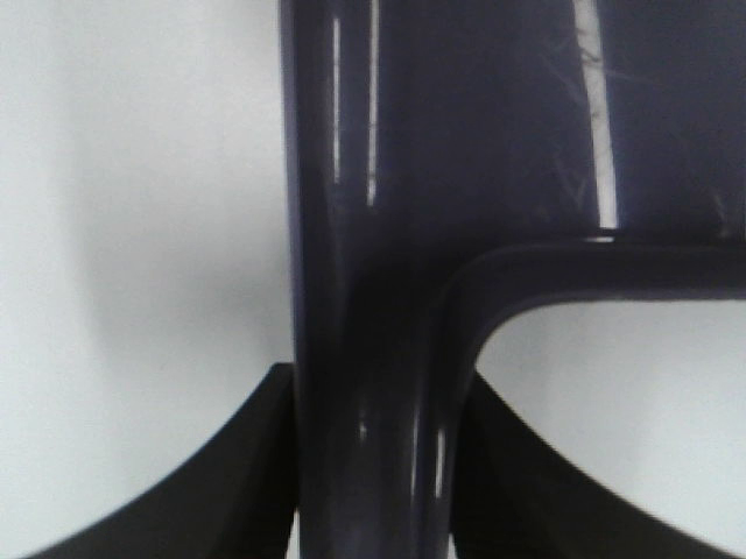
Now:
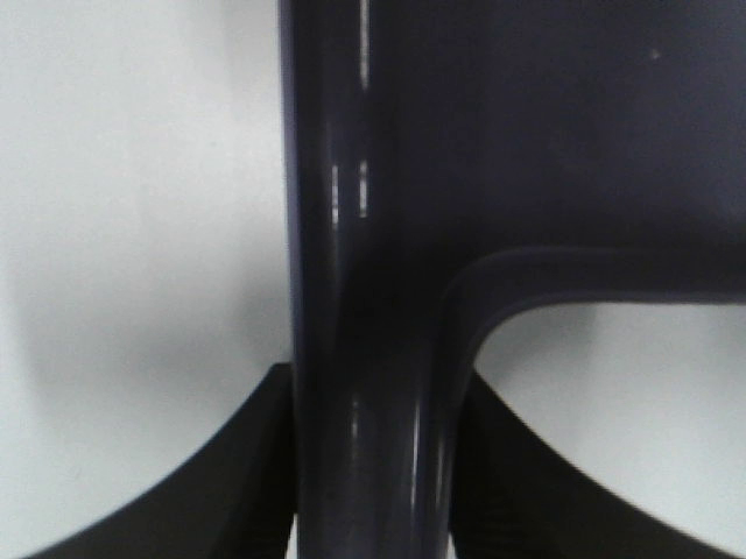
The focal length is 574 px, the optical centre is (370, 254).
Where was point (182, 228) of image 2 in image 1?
[271, 166]
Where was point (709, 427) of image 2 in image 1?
[720, 351]
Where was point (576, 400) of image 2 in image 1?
[603, 324]
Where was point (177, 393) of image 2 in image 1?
[259, 311]
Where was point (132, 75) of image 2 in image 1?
[237, 33]
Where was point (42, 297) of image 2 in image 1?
[150, 225]
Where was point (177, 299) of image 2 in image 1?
[264, 229]
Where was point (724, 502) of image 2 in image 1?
[734, 422]
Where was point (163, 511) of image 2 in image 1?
on the gripper
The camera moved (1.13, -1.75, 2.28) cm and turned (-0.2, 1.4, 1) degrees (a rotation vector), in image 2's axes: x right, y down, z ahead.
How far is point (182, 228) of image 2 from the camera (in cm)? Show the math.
Same point in image 1: (271, 166)
Lens distortion: small
Without the rotation = (271, 166) rotated by (0.2, -1.4, -1) degrees = (255, 165)
Disparity in x = 255 - 182 = 73 px
Pixels from centre = 255 - 370 = -115 px
Depth = (focal length × move right - pixels from centre × move ahead) / disparity = (574 × 1.13 - (-115) × 2.28) / 73 = (648.62 - (-262.2)) / 73 = 910.82 / 73 = 12.5 cm
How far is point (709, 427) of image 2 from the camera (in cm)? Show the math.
Same point in image 1: (720, 351)
Lens distortion: small
Without the rotation = (720, 351) rotated by (0.2, -1.4, -1) degrees = (702, 342)
Disparity in y = 342 - 427 = -85 px
Pixels from centre = 342 - 254 = 88 px
Depth = (focal length × move down - pixels from centre × move ahead) / disparity = (574 × (-1.75) - 88 × 2.28) / (-85) = (-1004.5 - 200.64) / (-85) = -1205.14 / (-85) = 14.2 cm
